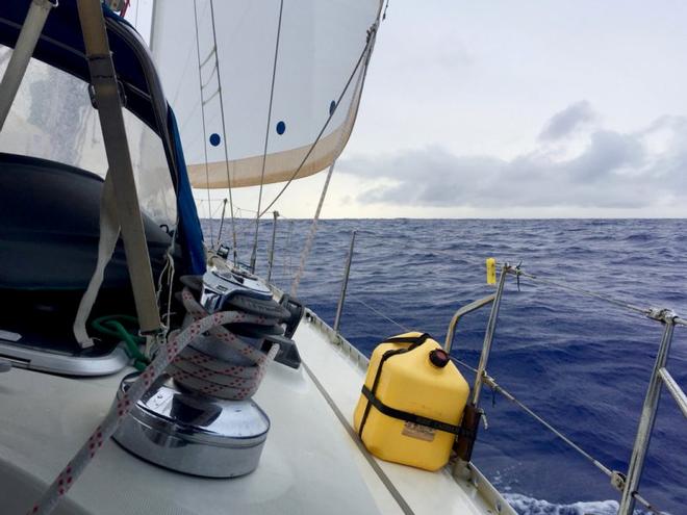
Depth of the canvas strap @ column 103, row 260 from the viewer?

Close to 95.9 centimetres.

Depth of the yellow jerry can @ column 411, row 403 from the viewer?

Close to 155.0 centimetres.

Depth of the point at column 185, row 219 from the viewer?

Close to 117.6 centimetres.

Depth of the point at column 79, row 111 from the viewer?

Close to 140.2 centimetres.

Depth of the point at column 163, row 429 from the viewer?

Close to 81.5 centimetres.

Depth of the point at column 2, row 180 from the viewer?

Close to 120.7 centimetres.

